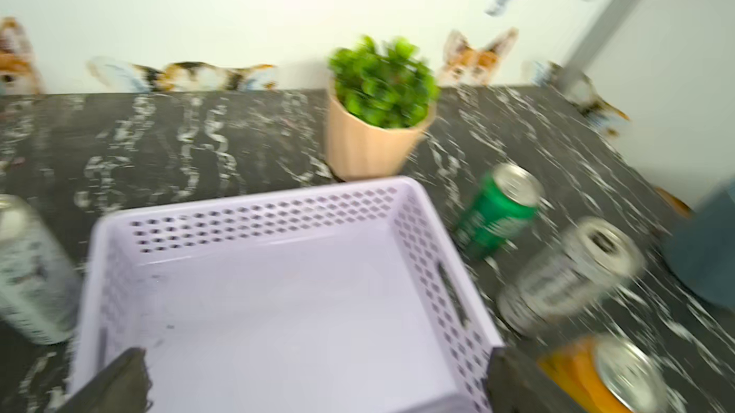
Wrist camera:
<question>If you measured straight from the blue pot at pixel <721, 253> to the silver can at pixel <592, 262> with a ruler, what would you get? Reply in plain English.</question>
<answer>The distance of the blue pot at pixel <721, 253> from the silver can at pixel <592, 262> is about 11.5 in.</answer>
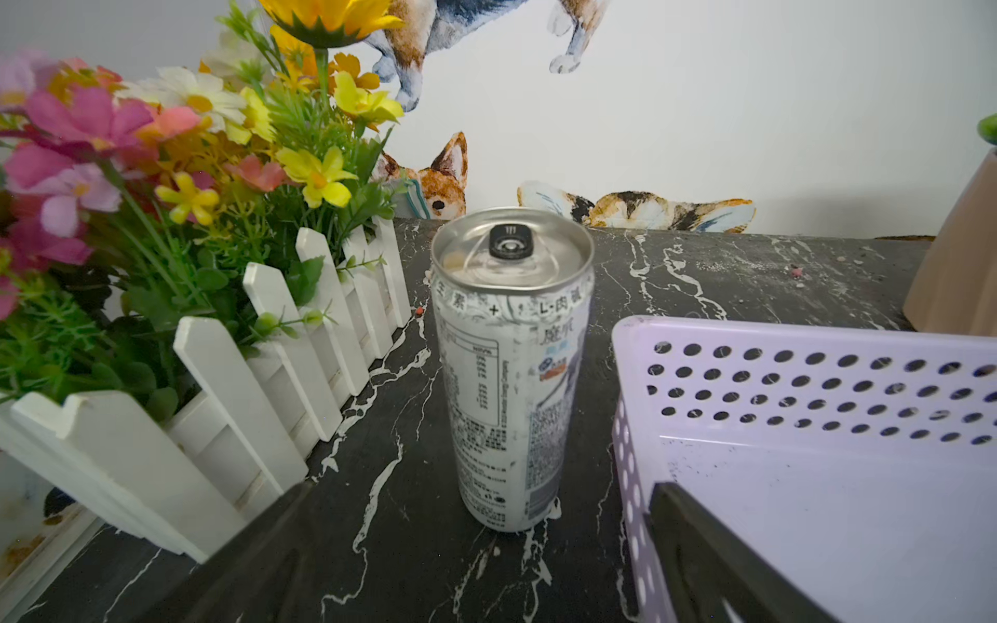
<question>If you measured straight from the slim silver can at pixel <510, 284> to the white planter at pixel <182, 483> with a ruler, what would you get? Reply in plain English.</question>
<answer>The distance of the slim silver can at pixel <510, 284> from the white planter at pixel <182, 483> is about 5.9 in.</answer>
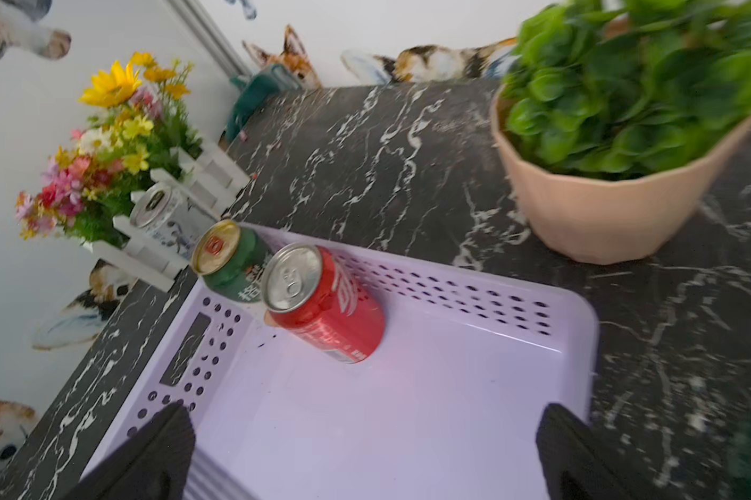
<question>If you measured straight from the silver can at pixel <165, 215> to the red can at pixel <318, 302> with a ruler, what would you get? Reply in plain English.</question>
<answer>The distance of the silver can at pixel <165, 215> from the red can at pixel <318, 302> is about 8.4 in.</answer>
